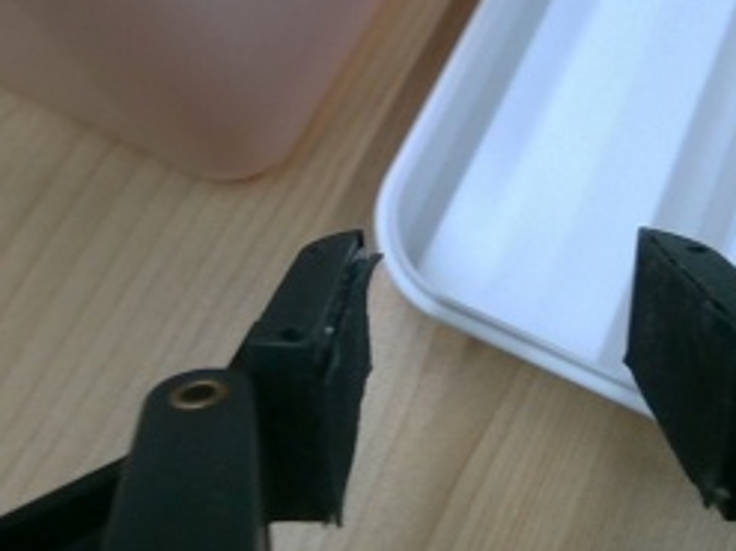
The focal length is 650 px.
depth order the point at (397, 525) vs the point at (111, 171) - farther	The point at (111, 171)
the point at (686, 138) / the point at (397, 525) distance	133 mm
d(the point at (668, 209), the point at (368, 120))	91 mm
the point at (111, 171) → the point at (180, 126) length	43 mm
